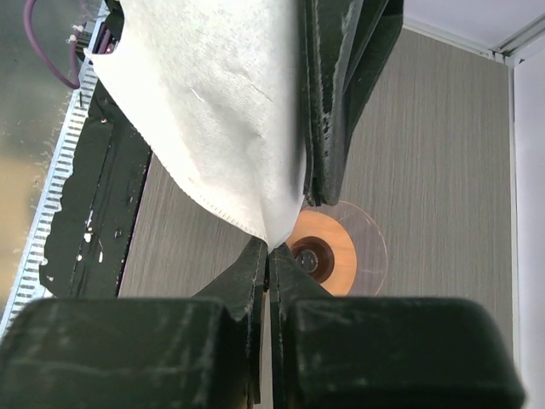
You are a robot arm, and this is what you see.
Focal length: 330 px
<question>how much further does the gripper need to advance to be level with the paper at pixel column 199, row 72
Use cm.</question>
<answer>2.0 centimetres</answer>
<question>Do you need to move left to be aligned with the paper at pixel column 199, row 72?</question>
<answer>yes</answer>
